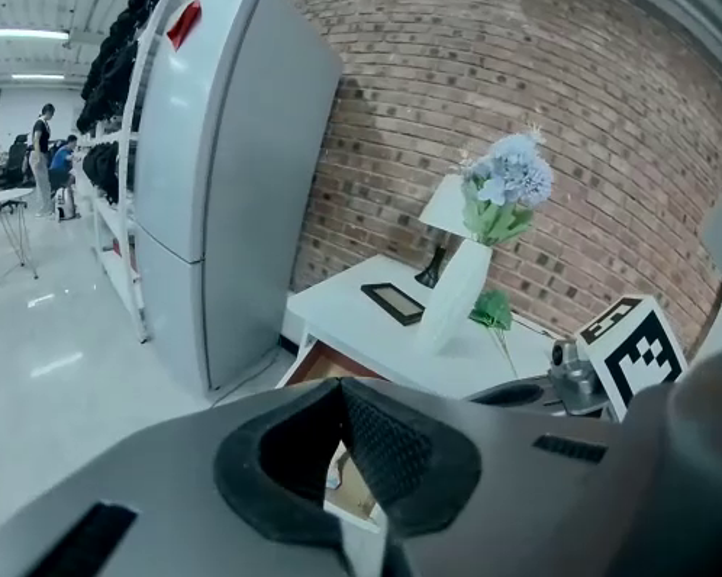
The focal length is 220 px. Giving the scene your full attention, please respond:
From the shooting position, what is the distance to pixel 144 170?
1.551 ft

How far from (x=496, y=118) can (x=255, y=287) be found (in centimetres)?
113.9

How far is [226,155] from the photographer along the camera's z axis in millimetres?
454

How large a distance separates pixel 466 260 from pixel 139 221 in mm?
1033

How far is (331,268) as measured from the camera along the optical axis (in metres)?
1.03

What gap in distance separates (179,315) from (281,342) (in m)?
0.67

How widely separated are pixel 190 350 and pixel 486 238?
92.6cm

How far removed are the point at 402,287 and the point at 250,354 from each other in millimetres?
823

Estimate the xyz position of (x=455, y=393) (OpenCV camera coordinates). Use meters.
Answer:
(0.156, 0.171, 0.332)

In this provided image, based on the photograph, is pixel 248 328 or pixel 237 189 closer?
pixel 237 189

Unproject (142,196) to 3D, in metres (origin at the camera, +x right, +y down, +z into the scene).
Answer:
(-0.761, -0.321, 0.511)

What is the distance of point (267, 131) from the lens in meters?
0.53

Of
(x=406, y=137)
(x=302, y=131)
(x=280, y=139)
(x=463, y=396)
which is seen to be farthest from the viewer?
(x=406, y=137)

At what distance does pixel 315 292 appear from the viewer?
0.47 metres

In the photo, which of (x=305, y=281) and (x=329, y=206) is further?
(x=305, y=281)

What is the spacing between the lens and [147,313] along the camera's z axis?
75.1 centimetres

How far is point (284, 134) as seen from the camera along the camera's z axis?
1.962ft

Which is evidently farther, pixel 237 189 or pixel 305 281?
pixel 305 281

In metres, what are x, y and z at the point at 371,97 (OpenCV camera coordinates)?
(0.067, -0.785, 0.728)

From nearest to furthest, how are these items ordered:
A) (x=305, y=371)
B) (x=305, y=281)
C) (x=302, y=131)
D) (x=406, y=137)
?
(x=305, y=371), (x=302, y=131), (x=406, y=137), (x=305, y=281)

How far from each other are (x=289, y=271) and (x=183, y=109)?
78.5cm

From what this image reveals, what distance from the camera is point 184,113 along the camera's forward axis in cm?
35.3

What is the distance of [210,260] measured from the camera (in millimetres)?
561
